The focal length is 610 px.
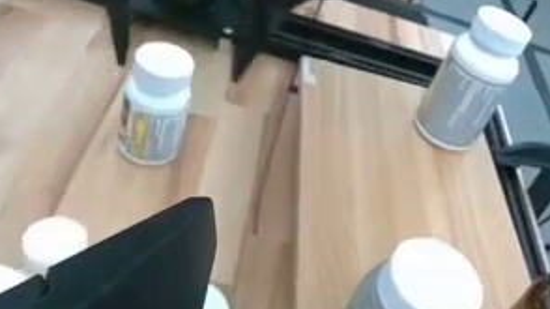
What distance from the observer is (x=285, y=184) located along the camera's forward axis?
1.799 ft

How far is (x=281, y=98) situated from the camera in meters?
0.64

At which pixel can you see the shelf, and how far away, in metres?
(376, 150), 0.547 metres

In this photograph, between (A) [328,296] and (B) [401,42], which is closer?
(A) [328,296]

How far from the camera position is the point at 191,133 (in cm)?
56.7

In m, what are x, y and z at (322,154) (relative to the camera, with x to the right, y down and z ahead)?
(0.042, 0.000, 0.524)

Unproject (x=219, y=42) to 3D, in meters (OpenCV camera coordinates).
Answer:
(-0.058, -0.124, 0.679)

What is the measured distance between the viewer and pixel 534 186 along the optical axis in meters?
0.66

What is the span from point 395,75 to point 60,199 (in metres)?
0.39

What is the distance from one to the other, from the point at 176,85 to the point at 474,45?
0.26 meters

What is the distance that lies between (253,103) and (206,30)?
106 mm

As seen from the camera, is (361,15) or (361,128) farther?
(361,15)

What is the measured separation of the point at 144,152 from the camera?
1.708 feet

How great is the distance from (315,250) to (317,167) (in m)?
0.09

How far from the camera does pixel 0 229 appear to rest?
17.77 inches

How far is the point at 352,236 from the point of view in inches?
18.31

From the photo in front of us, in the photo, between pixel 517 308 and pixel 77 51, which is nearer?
pixel 517 308

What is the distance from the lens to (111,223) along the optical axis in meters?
0.48
